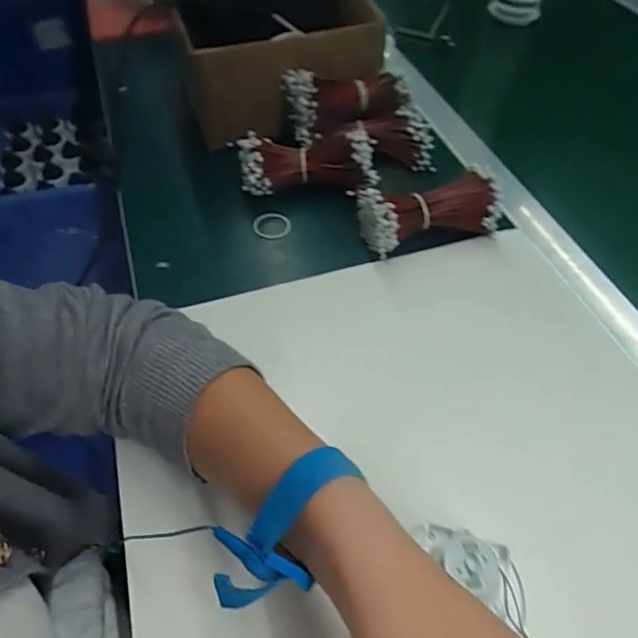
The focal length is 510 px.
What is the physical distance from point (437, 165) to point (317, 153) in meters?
0.13

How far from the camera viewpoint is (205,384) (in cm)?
26.6

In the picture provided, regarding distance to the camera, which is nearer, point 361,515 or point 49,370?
point 361,515

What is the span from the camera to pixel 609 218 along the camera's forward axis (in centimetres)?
108.9

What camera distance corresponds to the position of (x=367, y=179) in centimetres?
48.2

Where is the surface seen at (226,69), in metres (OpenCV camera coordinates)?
(-0.090, -0.243, 0.495)

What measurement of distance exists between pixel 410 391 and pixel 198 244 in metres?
0.27

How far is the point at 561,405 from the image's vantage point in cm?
47.2

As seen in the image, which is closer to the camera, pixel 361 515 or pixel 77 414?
pixel 361 515

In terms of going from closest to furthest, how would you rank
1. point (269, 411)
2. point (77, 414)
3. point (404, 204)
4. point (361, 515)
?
point (361, 515) → point (269, 411) → point (77, 414) → point (404, 204)

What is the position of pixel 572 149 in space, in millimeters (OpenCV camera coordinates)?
(496, -332, 991)

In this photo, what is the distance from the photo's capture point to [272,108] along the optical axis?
52.5 centimetres

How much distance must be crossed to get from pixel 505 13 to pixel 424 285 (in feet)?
1.67

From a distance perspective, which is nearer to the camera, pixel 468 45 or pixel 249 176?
pixel 249 176

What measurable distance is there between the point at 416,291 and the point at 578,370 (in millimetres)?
163

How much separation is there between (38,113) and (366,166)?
4.378ft

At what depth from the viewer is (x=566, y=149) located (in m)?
0.99

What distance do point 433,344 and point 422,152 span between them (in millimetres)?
199

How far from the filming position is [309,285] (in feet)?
1.44

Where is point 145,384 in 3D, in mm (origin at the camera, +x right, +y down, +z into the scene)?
(-97, 37, 283)

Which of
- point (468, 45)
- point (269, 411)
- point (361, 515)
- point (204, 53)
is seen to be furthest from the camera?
point (468, 45)

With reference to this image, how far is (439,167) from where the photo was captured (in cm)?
52.7

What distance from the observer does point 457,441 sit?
51.6 centimetres
